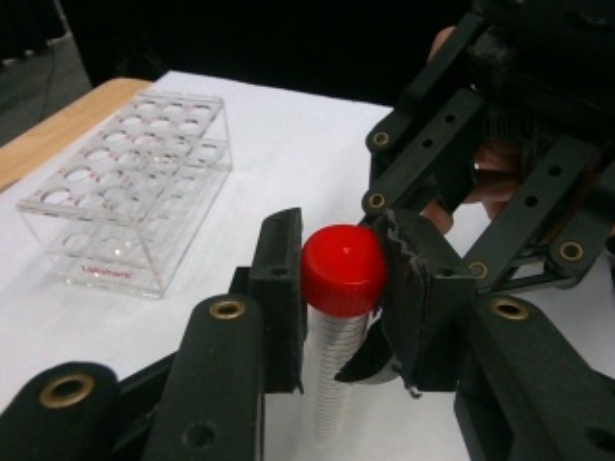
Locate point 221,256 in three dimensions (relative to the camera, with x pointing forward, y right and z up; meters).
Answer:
(0.318, -0.065, -0.020)

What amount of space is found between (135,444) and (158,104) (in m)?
0.326

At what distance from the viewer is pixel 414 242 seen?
0.083 metres

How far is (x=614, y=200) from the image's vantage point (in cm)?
10.2

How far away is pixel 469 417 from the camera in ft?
0.228

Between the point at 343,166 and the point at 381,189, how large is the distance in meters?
0.266

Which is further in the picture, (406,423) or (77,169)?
(77,169)

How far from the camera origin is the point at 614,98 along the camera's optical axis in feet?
0.359

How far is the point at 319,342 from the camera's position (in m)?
0.116

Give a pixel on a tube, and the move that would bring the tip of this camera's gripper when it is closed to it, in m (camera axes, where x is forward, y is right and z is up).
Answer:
[333,371], offset (0.010, -0.001, -0.034)

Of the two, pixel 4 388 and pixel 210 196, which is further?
pixel 210 196

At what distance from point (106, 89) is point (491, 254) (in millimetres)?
585

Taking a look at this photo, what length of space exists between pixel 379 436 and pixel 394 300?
16.0 centimetres

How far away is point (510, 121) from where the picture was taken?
135mm

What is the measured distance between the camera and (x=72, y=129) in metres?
0.485

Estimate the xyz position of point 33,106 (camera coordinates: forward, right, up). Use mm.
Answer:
(1740, -1155, 524)

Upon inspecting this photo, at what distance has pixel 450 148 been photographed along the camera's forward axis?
13.6cm

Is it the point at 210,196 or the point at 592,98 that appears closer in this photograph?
the point at 592,98
